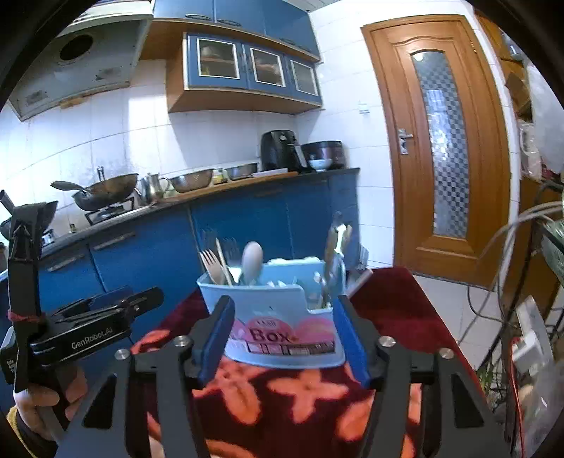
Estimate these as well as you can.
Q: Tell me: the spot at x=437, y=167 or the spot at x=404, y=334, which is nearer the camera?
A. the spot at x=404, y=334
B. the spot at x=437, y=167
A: A.
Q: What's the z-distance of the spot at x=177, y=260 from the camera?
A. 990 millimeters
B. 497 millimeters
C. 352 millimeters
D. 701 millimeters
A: D.
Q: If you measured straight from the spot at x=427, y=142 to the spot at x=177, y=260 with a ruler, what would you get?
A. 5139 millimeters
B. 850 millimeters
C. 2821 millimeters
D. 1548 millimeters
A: D.
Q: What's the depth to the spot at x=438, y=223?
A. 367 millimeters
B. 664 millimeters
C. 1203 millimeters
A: C.
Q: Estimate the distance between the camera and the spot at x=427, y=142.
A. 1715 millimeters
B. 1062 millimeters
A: B.
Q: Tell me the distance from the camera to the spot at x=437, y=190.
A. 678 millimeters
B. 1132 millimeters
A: B.
